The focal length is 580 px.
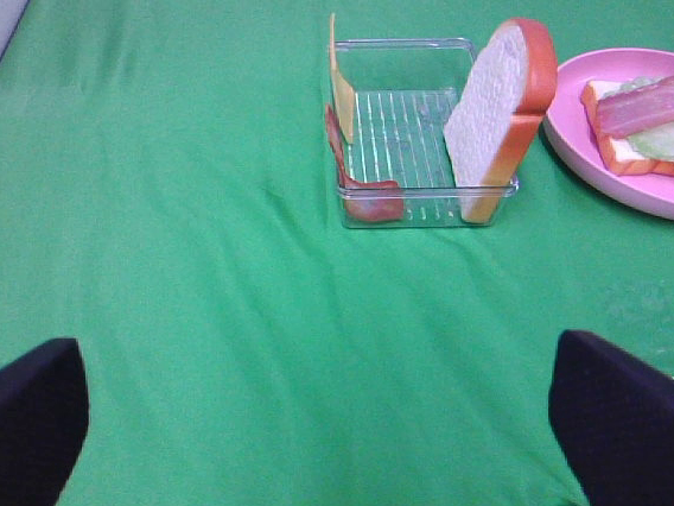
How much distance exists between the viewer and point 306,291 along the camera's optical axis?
421 mm

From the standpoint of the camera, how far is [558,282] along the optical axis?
0.44m

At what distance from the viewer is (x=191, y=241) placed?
1.454 feet

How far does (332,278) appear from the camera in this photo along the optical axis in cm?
42.9

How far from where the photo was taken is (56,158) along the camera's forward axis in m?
0.49

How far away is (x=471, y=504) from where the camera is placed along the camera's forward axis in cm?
34.3

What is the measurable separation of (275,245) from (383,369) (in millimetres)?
126

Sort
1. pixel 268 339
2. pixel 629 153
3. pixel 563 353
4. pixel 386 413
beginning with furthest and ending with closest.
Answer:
pixel 629 153, pixel 268 339, pixel 386 413, pixel 563 353

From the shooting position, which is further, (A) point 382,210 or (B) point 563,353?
(A) point 382,210

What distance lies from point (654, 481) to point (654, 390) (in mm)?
14

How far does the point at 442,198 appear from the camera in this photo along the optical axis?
0.44 metres

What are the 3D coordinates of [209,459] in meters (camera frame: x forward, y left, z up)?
(0.350, 0.075, -0.120)

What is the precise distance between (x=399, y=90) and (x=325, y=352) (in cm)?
28.7

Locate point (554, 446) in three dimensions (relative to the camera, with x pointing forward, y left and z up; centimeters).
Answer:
(36.4, -13.0, -11.5)

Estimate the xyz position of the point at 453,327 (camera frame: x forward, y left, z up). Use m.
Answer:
(0.409, -0.080, -0.051)

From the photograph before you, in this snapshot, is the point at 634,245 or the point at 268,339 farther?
the point at 634,245

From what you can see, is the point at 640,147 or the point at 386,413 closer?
the point at 386,413

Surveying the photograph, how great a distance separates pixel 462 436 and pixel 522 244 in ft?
0.53

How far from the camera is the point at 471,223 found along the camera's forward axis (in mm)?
463

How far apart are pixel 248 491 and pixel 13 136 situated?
37.0 cm

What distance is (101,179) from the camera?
47.7 centimetres

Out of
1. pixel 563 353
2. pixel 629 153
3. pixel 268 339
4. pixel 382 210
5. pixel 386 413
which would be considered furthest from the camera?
pixel 629 153

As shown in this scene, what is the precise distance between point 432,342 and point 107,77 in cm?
39.9
